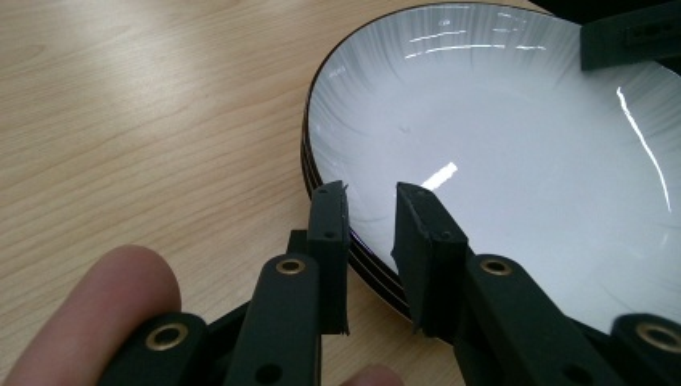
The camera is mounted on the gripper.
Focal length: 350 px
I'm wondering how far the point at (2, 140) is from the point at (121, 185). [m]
0.066 m

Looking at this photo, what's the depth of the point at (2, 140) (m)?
0.168 m

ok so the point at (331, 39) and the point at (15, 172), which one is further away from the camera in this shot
the point at (331, 39)

